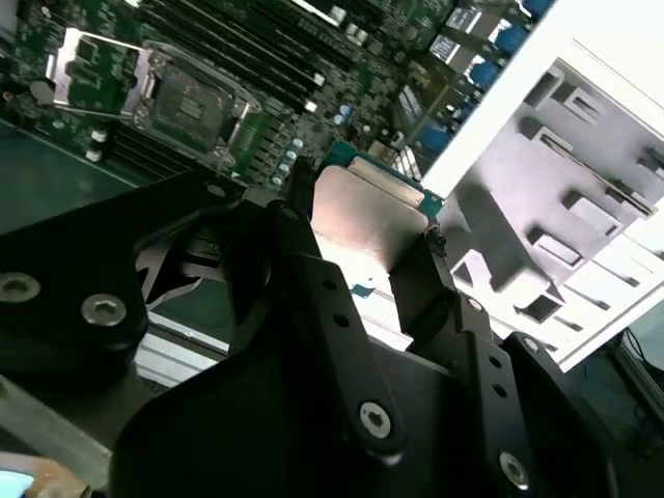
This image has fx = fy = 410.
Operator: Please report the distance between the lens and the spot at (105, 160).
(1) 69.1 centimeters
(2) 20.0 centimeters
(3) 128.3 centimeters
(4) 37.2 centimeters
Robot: 4
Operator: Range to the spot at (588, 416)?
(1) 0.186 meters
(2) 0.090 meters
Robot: 2
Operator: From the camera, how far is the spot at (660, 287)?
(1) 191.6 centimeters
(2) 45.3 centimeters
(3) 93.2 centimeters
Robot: 2
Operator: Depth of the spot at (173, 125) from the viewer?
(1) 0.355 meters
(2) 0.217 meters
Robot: 1
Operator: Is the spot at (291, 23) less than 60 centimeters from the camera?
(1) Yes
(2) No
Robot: 1
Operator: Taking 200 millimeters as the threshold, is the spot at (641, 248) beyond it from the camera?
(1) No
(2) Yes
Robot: 2
